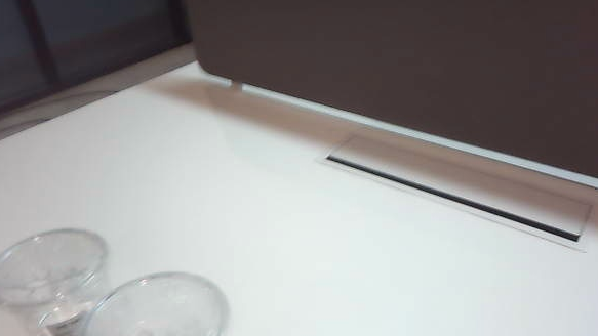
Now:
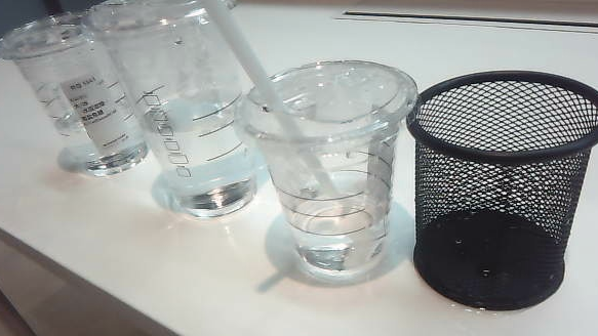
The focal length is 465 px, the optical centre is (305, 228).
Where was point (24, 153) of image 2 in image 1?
out of view
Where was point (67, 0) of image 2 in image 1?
[46, 21]
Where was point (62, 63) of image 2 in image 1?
[53, 310]
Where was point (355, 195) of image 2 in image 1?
out of view
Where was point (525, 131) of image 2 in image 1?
out of view
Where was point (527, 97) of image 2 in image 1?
out of view
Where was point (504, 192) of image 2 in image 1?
out of view
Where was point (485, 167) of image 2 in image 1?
out of view
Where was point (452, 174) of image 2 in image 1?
out of view
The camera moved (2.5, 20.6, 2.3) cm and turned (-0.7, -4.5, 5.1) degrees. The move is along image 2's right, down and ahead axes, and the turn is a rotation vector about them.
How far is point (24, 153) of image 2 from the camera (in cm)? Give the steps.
Same point in image 1: out of view, so can't triangulate
Depth ~ 49.6 cm
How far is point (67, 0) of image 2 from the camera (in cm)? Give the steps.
Same point in image 1: (46, 21)
Lens distortion: small
With the camera's turn undone = (46, 21) rotated by (0.7, 4.5, -5.1) degrees = (74, 44)
Disparity in y = 44 - 0 = 44 px
Pixels from centre = 44 - 228 = -184 px
Depth = (focal length * move down - pixels from centre * move ahead) / disparity = (465 * 20.6 - (-184) * 2.3) / 44 = (9579 - (-423.2)) / 44 = 10002.2 / 44 = 227.3 cm
